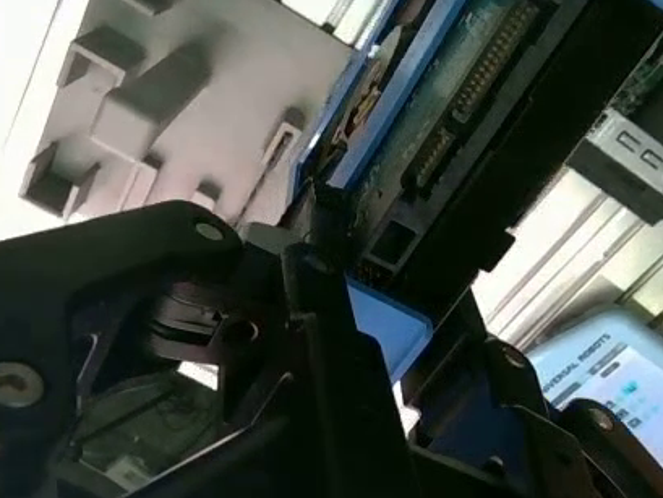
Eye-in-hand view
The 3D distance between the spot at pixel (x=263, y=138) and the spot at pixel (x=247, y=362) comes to 15 inches.
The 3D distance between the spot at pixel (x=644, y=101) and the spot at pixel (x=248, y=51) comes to 11 inches.
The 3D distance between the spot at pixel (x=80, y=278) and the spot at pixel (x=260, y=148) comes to 16 inches.
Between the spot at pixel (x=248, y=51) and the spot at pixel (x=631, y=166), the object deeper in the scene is the spot at pixel (x=248, y=51).
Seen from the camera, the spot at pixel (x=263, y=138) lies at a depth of 19 inches.
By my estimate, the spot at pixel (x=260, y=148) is 19 inches from the camera.
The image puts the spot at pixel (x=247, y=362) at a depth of 4 inches.
